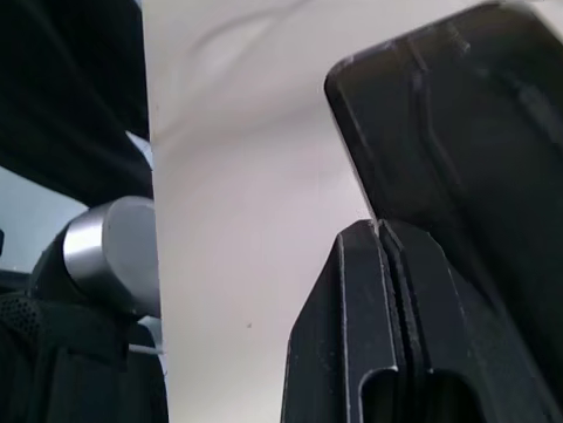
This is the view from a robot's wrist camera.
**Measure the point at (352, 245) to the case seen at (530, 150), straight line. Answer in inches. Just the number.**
2.2

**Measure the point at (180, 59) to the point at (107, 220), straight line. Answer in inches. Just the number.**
6.8

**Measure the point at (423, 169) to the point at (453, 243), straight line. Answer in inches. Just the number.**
0.8

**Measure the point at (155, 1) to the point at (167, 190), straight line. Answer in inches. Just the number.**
5.1

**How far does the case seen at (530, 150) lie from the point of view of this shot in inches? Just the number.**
4.0

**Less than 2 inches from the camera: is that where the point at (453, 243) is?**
no

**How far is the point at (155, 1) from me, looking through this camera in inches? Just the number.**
10.5

